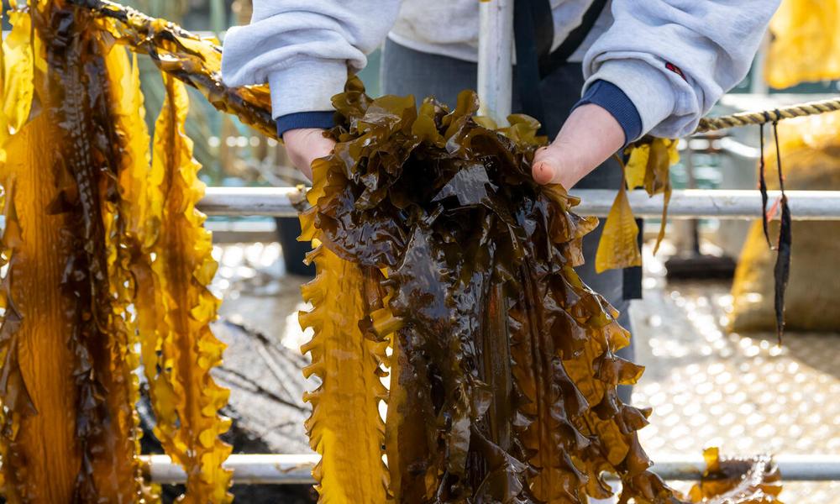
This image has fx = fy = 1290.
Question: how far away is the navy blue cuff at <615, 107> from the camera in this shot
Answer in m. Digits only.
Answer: 1.58

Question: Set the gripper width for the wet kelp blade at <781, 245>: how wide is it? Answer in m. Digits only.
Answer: 0.02

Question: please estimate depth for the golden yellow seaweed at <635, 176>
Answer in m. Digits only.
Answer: 1.89

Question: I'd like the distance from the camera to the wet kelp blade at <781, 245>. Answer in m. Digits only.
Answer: 1.94

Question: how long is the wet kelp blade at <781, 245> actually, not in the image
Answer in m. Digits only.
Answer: 0.33

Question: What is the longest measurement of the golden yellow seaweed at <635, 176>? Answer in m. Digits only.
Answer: 0.20

